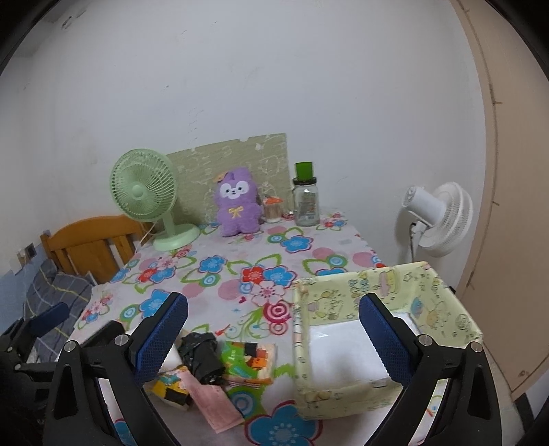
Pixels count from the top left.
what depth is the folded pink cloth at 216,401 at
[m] 0.185
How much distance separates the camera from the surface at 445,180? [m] 0.701
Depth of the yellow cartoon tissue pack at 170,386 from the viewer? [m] 0.193
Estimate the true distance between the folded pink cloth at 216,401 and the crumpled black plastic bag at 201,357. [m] 0.060
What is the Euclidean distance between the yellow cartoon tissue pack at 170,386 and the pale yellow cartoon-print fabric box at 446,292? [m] 0.361
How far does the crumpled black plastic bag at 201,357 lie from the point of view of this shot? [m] 0.215
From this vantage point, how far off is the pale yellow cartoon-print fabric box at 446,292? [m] 0.185
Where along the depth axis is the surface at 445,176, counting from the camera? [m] 0.693
